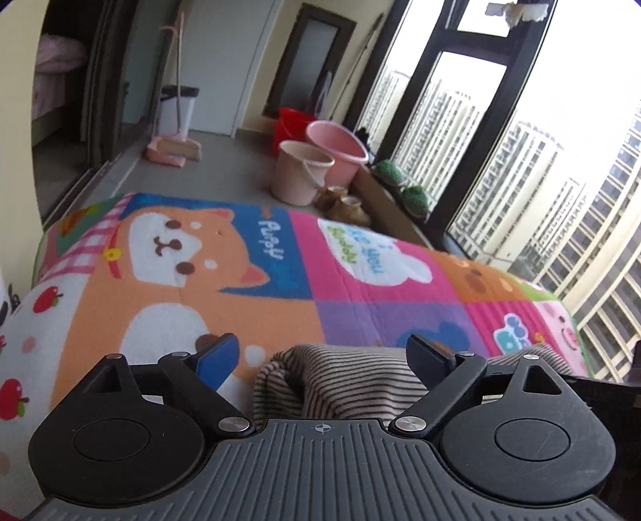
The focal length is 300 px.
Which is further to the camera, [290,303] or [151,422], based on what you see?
[290,303]

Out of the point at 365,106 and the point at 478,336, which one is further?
the point at 365,106

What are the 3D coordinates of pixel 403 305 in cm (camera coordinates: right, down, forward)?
(8.6, 4.3, 30.7)

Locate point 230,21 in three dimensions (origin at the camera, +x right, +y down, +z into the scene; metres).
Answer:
(-0.629, -1.691, 1.504)

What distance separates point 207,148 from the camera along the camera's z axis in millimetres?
1777

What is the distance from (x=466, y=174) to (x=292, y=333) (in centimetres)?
120.9

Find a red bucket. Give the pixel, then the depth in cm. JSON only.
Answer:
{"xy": [293, 124], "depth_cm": 192.8}

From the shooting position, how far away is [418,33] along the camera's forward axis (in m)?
1.55

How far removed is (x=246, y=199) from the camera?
142.9 cm

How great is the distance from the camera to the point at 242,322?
0.735 feet

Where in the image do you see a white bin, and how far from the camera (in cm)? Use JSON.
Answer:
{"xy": [188, 115], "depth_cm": 151.5}

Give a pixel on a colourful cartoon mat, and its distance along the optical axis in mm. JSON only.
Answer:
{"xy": [200, 289], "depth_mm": 231}

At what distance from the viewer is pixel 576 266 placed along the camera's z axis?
0.79 meters

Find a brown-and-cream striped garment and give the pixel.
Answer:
(341, 381)

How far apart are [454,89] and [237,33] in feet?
4.91

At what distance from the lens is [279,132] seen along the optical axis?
6.434ft

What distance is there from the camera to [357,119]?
2.13 m

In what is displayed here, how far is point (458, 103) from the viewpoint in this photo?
1.28 metres

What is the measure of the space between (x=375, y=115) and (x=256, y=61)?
97.0 centimetres

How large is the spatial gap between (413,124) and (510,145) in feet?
2.36

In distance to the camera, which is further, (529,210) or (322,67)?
(322,67)
